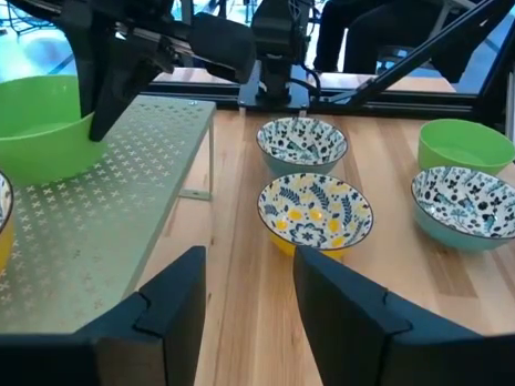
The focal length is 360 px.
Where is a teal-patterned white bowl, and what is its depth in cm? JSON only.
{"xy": [301, 143], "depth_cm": 52.3}
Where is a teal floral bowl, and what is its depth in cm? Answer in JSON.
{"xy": [474, 213], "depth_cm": 42.7}
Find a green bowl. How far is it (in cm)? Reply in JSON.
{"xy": [19, 125], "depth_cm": 30.8}
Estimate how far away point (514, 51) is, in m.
0.536
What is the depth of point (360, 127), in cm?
61.3
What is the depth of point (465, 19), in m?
0.511
